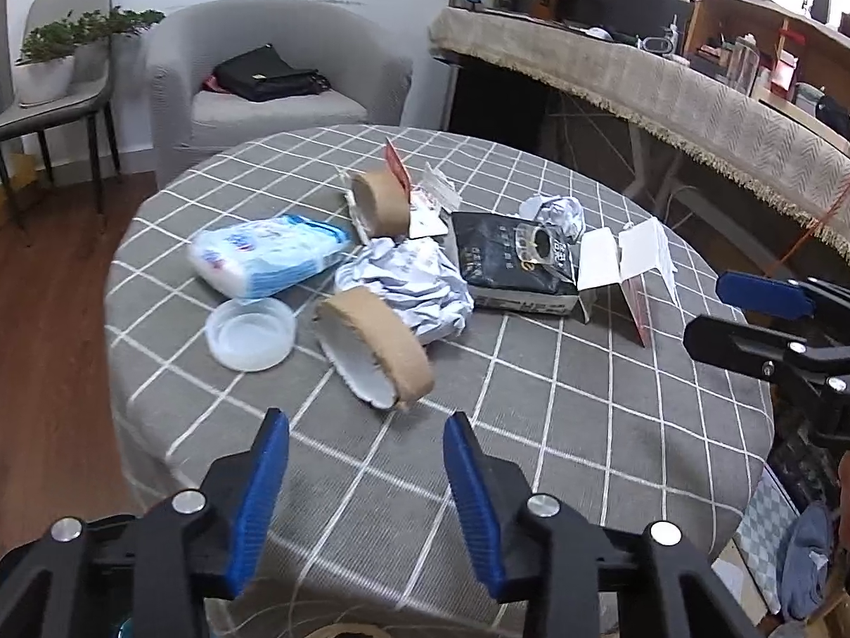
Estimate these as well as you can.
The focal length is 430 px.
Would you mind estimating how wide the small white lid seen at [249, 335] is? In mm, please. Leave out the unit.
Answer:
41
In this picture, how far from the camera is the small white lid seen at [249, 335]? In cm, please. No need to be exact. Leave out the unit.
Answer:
19
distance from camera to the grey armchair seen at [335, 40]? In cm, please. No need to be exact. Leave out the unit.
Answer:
117
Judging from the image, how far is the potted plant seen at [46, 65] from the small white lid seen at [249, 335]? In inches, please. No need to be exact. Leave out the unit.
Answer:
53
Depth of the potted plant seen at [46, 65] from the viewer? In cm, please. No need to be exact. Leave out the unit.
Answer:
86
